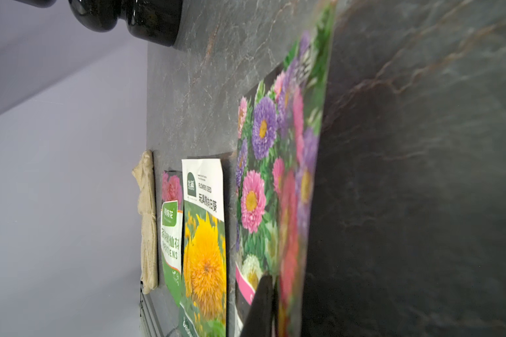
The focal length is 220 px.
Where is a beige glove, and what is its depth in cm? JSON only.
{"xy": [144, 170], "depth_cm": 44.8}
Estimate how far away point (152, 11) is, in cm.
26.7
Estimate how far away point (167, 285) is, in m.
0.30
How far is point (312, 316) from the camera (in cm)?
9.5
